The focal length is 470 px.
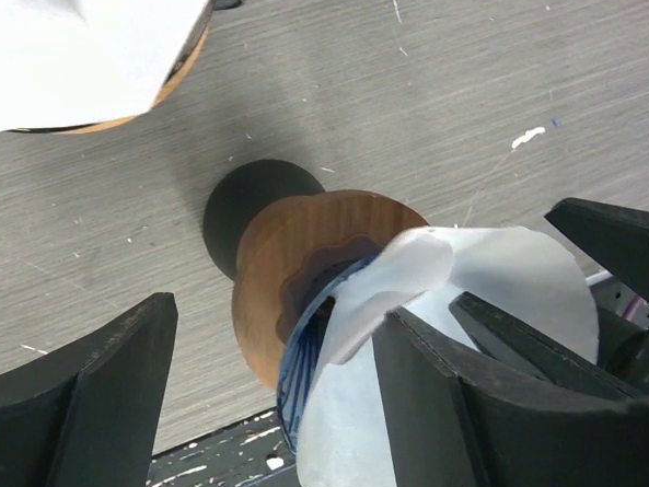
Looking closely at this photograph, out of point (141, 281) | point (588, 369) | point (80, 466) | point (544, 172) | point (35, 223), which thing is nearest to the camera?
point (80, 466)

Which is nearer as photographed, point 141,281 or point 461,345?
point 461,345

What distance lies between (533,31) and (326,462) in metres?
0.346

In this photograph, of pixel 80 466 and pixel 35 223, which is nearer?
pixel 80 466

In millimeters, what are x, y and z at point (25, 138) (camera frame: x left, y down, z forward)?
(176, -62, 262)

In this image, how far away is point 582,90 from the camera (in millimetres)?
398

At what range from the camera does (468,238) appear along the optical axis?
143 millimetres

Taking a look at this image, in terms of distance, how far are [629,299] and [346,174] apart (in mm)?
320

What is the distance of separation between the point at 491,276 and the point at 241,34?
219 millimetres

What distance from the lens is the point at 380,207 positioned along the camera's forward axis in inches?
7.75

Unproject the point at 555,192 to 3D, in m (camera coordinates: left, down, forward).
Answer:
(-0.195, -0.044, 0.422)

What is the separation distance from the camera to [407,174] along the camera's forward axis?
364mm

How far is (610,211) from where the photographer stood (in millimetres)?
161

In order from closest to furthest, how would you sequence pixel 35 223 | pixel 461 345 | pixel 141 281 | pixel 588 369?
pixel 461 345
pixel 588 369
pixel 35 223
pixel 141 281

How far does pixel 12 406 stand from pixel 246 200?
237mm

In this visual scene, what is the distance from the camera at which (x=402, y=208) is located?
0.201 m

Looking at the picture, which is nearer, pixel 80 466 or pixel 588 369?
pixel 80 466

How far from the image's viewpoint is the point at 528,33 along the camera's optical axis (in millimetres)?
363

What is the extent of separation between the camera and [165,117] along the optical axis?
11.33 inches

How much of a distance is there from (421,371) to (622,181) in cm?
43.1

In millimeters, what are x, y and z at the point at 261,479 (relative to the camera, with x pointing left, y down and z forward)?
(55, 205, 401)

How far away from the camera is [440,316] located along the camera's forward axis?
0.543 feet

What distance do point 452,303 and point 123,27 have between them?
12.8 centimetres
